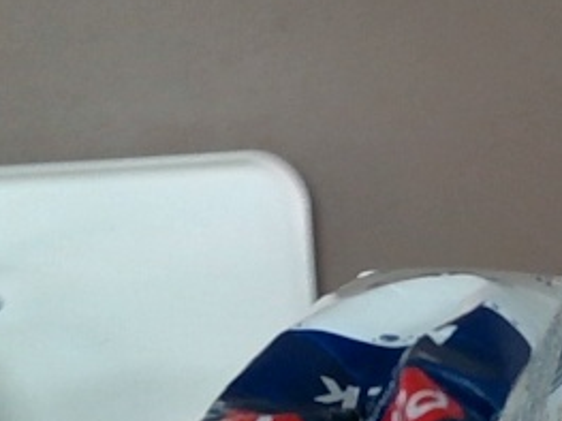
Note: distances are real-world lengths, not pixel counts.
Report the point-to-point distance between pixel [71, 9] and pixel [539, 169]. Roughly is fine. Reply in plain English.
As the crow flies, pixel [71, 9] to pixel [539, 169] is 29 centimeters.
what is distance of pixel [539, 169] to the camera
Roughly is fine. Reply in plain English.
The depth of pixel [539, 169] is 48 centimeters.
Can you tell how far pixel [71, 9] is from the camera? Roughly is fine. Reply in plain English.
The camera sees pixel [71, 9] at a depth of 52 centimeters.
